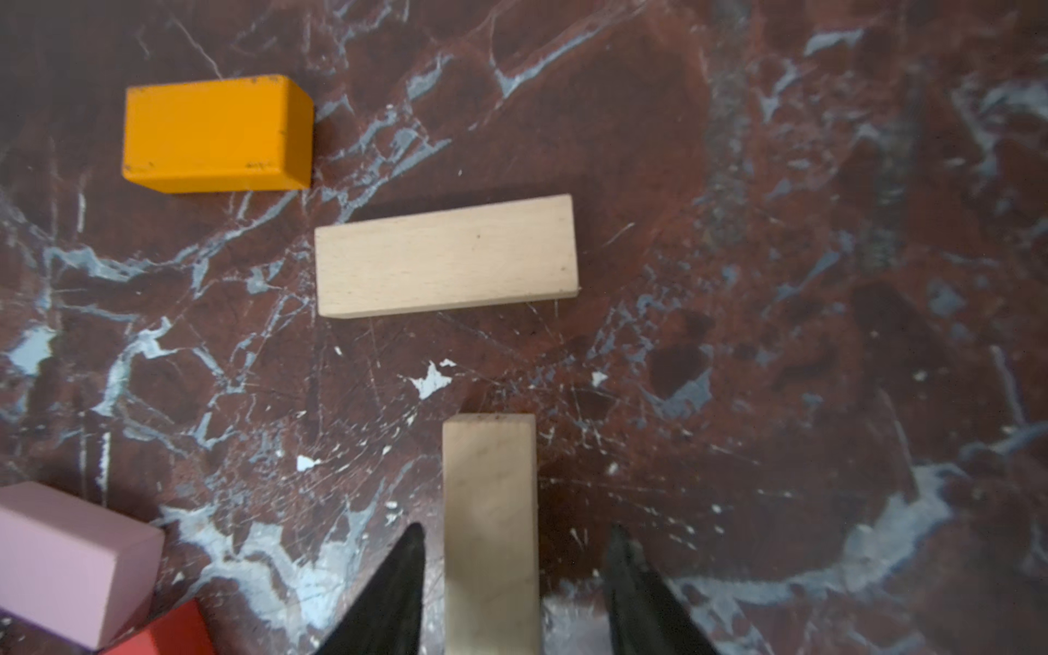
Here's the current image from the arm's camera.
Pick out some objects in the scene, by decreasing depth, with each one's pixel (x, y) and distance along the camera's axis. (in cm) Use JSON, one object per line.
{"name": "natural wooden block", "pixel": [254, 133], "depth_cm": 11.3}
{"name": "natural wooden block", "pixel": [519, 251], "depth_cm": 10.0}

